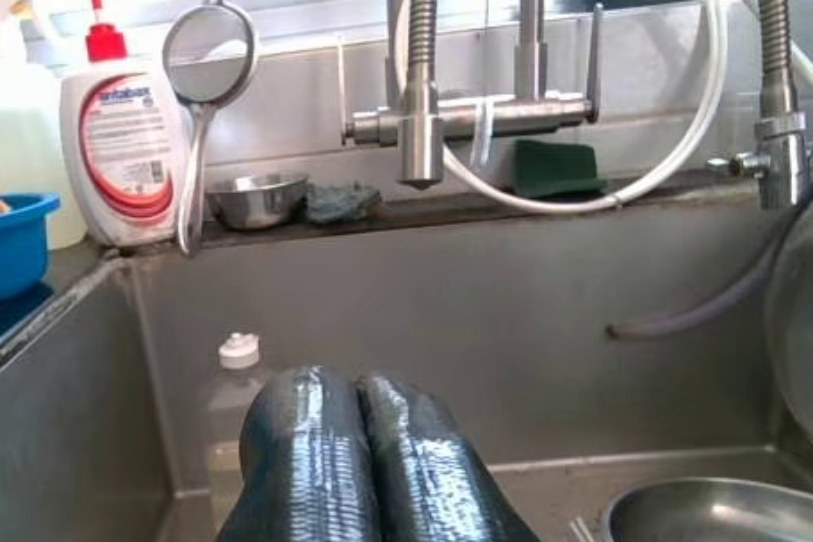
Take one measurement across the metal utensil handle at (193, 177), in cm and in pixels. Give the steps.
Physical size: about 11.8 cm
Endpoints: (185, 253), (202, 104)
Apparent size = sqrt((202 - 185)^2 + (253 - 104)^2) = 150 px
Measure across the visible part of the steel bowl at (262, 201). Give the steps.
Physical size: about 7.6 cm
Endpoints: (210, 208), (305, 196)
Apparent size = sqrt((305 - 210)^2 + (208 - 196)^2) = 96 px
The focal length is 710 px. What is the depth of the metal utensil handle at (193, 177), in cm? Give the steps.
Depth = focal length * physical size / apparent size = 710 * 11.8 / 150 = 55.9 cm
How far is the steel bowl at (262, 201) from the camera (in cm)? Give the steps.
Depth = focal length * physical size / apparent size = 710 * 7.6 / 96 = 56.2 cm
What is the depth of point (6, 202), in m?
0.51
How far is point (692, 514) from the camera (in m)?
0.49
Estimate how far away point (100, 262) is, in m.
0.52
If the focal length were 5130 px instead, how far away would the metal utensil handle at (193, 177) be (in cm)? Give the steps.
Depth = focal length * physical size / apparent size = 5130 * 11.8 / 150 = 403.6 cm
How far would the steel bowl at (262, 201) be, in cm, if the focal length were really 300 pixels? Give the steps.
Depth = focal length * physical size / apparent size = 300 * 7.6 / 96 = 23.8 cm
